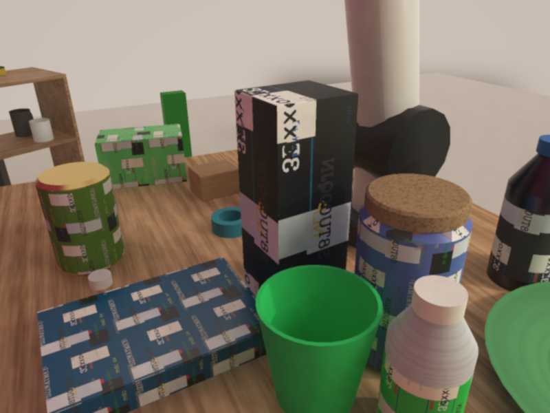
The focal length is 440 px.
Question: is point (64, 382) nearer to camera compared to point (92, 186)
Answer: Yes

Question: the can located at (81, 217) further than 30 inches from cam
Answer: No

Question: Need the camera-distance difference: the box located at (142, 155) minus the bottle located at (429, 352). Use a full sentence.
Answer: From the viewpoint, the box located at (142, 155) is farther than the bottle located at (429, 352) by approximately 17.1 inches.

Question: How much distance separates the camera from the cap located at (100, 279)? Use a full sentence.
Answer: The picture puts the cap located at (100, 279) at a depth of 18.2 inches.

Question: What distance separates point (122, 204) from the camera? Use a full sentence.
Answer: From the look of it, point (122, 204) is 25.6 inches from the camera.

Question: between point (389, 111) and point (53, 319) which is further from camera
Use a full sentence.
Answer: Of point (389, 111) and point (53, 319), the more distant from the viewpoint is point (389, 111).

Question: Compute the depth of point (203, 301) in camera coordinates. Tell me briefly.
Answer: The scene depth at point (203, 301) is 16.0 inches.

